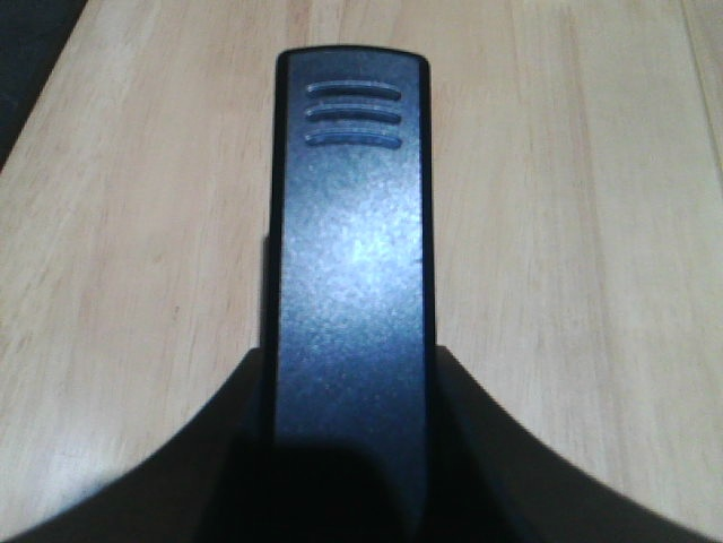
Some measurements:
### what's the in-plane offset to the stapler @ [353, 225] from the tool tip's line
right: 0.1 cm and up: 4.0 cm

